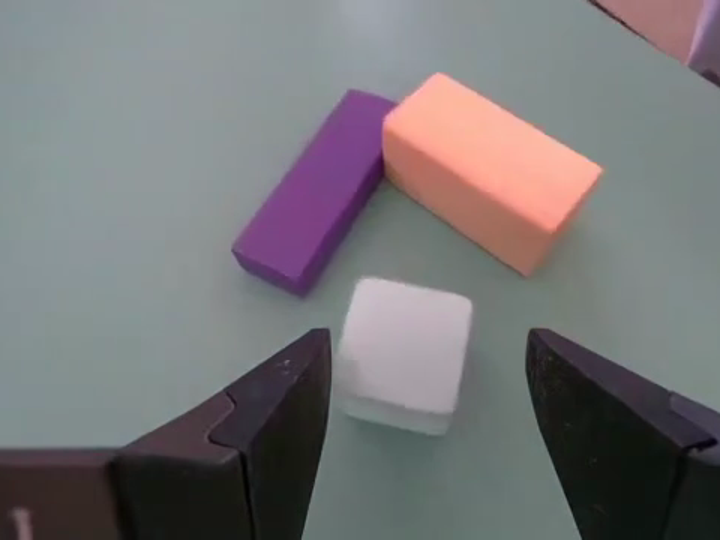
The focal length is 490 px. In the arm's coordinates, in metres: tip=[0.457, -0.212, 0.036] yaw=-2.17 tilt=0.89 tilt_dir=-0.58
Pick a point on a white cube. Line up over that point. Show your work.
White cube: at (404, 356)
Spot straight below the gripper: (429, 360)
Error right in the picture ≈ -0.006 m
Error up in the picture ≈ 0.001 m
Picture right, in the arm's axes = (cos(yaw), sin(yaw)) = (cos(-2.17), sin(-2.17)) = (-0.564, -0.826)
Picture up, in the arm's axes = (-sin(yaw), cos(yaw)) = (0.826, -0.564)
Move = error right × picture right + error up × picture up = -0.006 × (-0.564, -0.826) + 0.001 × (0.826, -0.564) = (0.004, 0.004) m
New position = tip + move = (0.457, -0.212) + (0.004, 0.004) = (0.461, -0.208) m
Length of the move = √(0.004² + 0.004²) = 0.006 m
Lined up before the move (within 0.02 m)? 0.006 < 0.02, so yes
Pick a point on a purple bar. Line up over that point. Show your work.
Purple bar: at (314, 210)
Spot straight below the gripper: (429, 360)
Error right in the picture ≈ -0.032 m
Error up in the picture ≈ 0.054 m
Picture right, in the arm's axes = (cos(yaw), sin(yaw)) = (cos(-2.17), sin(-2.17)) = (-0.564, -0.826)
Picture up, in the arm's axes = (-sin(yaw), cos(yaw)) = (0.826, -0.564)
Move = error right × picture right + error up × picture up = -0.032 × (-0.564, -0.826) + 0.054 × (0.826, -0.564) = (0.063, -0.004) m
New position = tip + move = (0.457, -0.212) + (0.063, -0.004) = (0.520, -0.216) m
Length of the move = √(0.063² + (-0.004)²) = 0.063 m
Lined up before the move (within 0.02 m)? 0.063 ≥ 0.02, so no
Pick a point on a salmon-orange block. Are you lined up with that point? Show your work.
Salmon-orange block: at (492, 170)
Spot straight below the gripper: (429, 360)
Error right in the picture ≈ 0.020 m
Error up in the picture ≈ 0.056 m
Picture right, in the arm's axes = (cos(yaw), sin(yaw)) = (cos(-2.17), sin(-2.17)) = (-0.564, -0.826)
Picture up, in the arm's axes = (-sin(yaw), cos(yaw)) = (0.826, -0.564)
Move = error right × picture right + error up × picture up = 0.020 × (-0.564, -0.826) + 0.056 × (0.826, -0.564) = (0.035, -0.048) m
New position = tip + move = (0.457, -0.212) + (0.035, -0.048) = (0.492, -0.260) m
Length of the move = √(0.035² + (-0.048)²) = 0.059 m
Lined up (within 0.02 m)? 0.059 ≥ 0.02, so no
